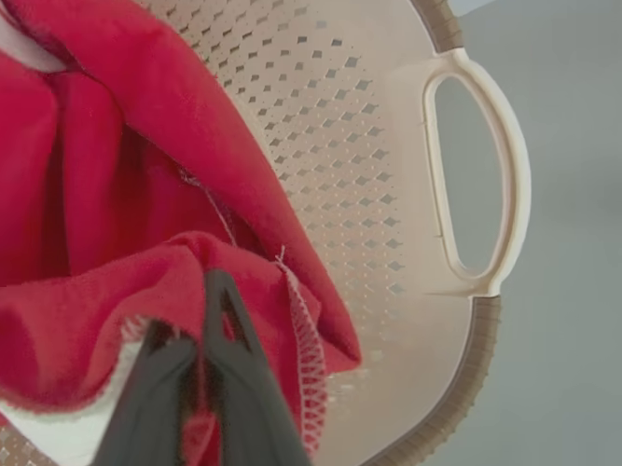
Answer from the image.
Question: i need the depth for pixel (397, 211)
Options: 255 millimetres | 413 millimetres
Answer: 255 millimetres

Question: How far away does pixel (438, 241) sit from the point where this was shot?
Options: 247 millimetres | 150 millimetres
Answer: 247 millimetres

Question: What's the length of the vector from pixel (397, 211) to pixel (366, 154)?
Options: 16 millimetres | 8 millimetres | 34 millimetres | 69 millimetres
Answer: 34 millimetres

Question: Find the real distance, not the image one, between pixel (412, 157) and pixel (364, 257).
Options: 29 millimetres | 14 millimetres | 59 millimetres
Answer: 59 millimetres

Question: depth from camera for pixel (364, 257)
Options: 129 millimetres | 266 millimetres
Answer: 266 millimetres

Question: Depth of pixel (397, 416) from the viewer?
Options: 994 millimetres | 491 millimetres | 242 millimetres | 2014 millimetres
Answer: 242 millimetres

